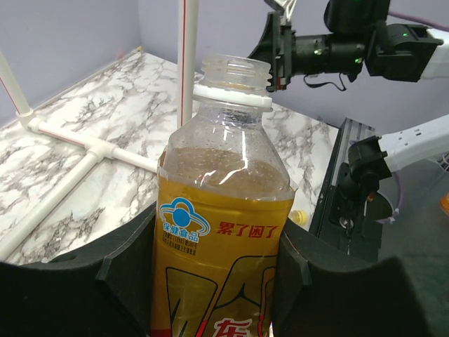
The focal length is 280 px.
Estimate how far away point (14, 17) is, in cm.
56.2
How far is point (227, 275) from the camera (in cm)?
9.7
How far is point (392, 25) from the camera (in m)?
0.385
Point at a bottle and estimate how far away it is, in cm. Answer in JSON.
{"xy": [226, 194], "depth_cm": 8.9}
